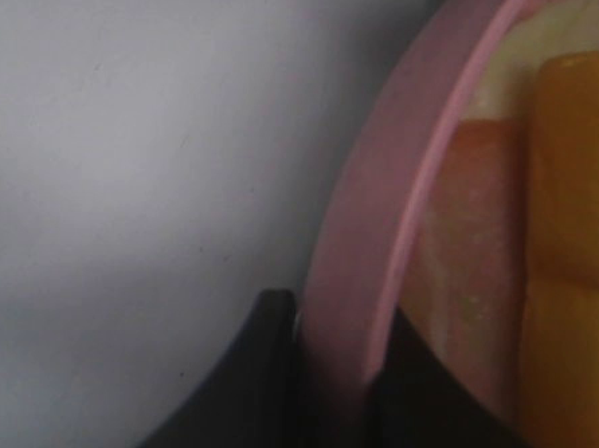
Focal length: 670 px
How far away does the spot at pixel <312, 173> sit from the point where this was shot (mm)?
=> 221 mm
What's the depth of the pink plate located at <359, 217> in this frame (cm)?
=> 10.1 cm
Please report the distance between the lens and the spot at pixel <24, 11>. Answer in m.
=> 0.159 m
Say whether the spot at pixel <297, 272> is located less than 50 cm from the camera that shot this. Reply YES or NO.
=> YES
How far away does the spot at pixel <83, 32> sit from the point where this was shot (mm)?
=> 167 mm
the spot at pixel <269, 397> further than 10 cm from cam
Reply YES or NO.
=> NO
